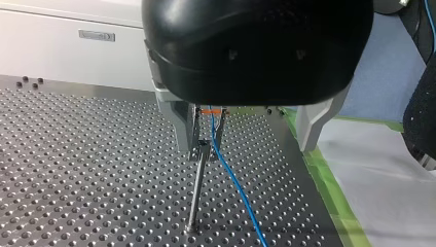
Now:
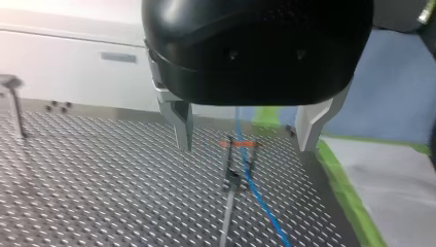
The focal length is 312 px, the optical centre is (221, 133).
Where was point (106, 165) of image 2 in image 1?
[77, 140]
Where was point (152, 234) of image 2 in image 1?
[122, 205]
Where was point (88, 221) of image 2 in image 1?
[56, 194]
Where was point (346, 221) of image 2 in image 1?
[316, 193]
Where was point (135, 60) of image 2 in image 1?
[115, 38]
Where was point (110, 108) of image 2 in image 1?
[85, 85]
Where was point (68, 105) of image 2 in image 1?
[40, 81]
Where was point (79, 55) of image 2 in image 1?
[55, 33]
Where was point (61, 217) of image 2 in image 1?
[27, 190]
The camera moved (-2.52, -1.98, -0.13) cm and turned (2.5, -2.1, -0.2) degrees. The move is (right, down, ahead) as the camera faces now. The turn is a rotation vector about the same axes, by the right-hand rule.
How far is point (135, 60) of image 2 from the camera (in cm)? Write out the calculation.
Same point in image 1: (115, 38)
Lens distortion: small
Without the rotation = (115, 38) rotated by (-2.5, 2.1, 0.2) degrees = (129, 53)
Parallax in y = 53 − 60 = -7 px, too small to triangulate
Depth by eye ≈ 110.4 cm
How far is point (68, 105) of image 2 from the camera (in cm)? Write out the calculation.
Same point in image 1: (40, 81)
Lens distortion: small
Without the rotation = (40, 81) rotated by (-2.5, 2.1, 0.2) degrees = (56, 95)
Parallax in x = 56 − 68 = -12 px
Pixels from centre = 56 − 221 = -165 px
Depth = (focal length × move right − pixels from centre × move ahead) / parallax = (312 × (-2.52) − (-165) × (-0.13)) / (-12) = (-786.24 − 21.45) / (-12) = -807.69 / (-12) = 67.3 cm
